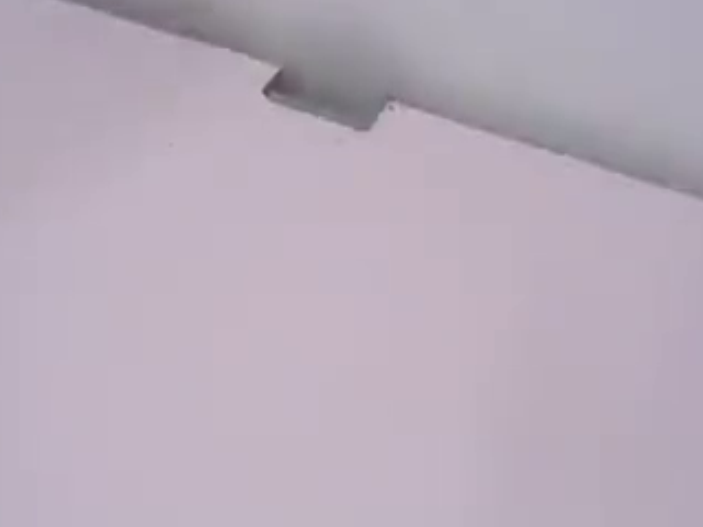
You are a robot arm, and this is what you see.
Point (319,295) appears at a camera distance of 380 millimetres.
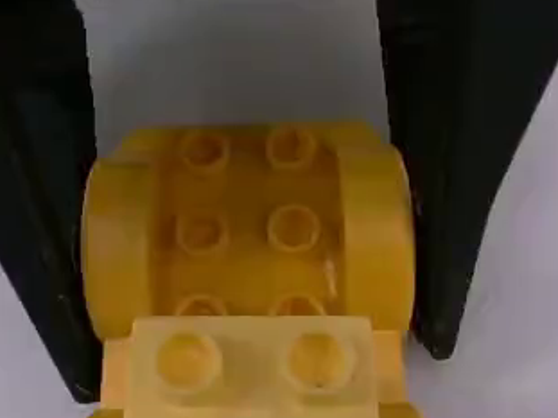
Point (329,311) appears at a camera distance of 110 millimetres.
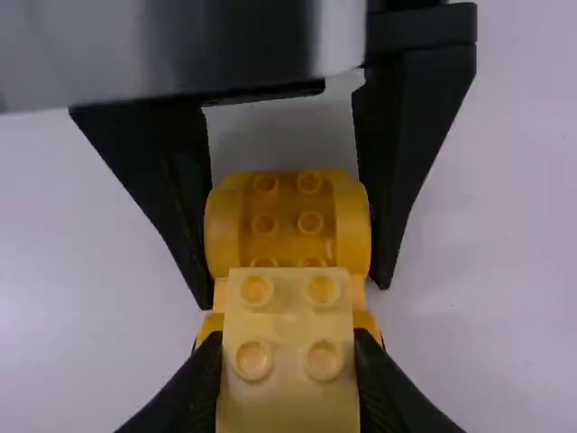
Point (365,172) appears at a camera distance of 119 millimetres.
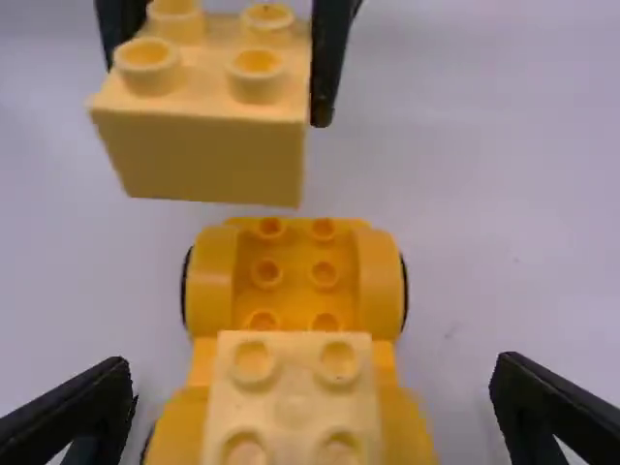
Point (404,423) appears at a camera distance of 76 millimetres.
